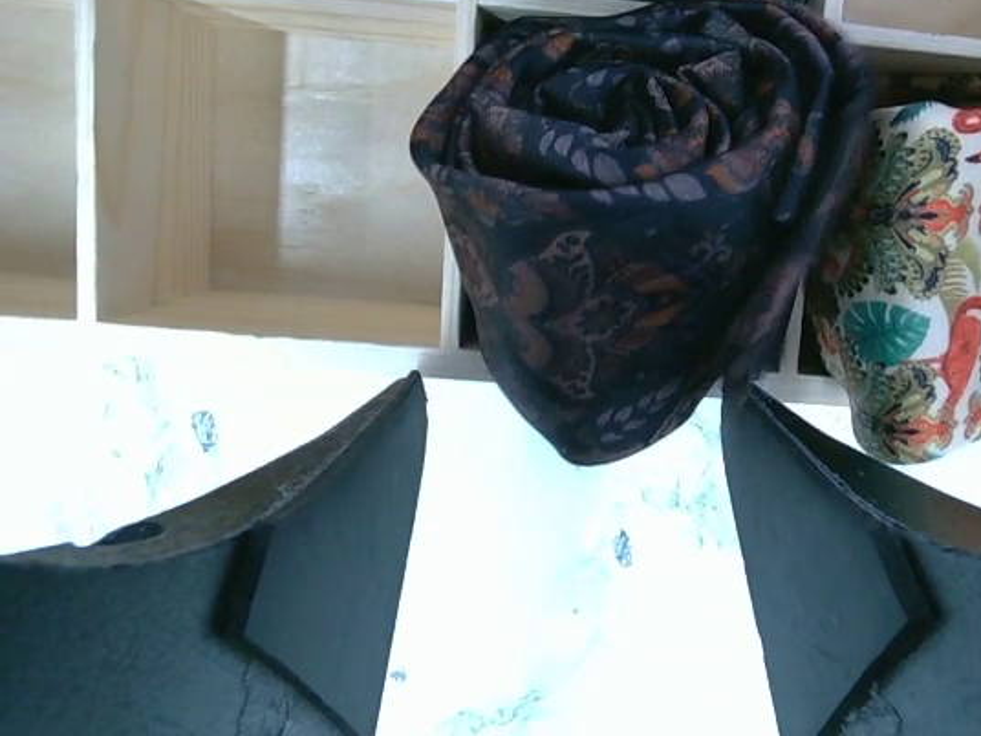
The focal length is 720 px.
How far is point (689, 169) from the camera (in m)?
0.11
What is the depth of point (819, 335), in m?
0.16
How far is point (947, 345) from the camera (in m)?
0.13
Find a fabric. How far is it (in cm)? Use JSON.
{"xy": [641, 173], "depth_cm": 11.3}
